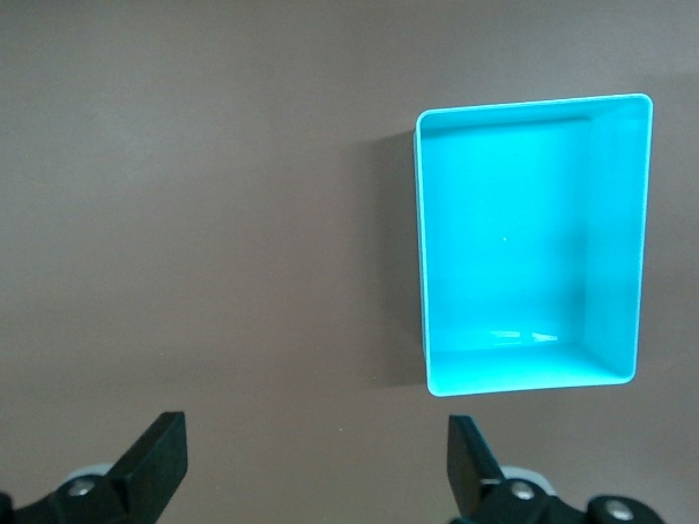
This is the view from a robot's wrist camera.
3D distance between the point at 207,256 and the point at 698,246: 0.65 m.
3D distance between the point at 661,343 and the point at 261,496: 0.61 m.
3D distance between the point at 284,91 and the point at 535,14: 0.32 m.
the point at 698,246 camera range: 0.58 m.
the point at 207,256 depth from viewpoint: 0.59 m.
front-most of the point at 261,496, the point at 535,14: The point at 535,14.
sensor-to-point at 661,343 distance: 0.61 m.
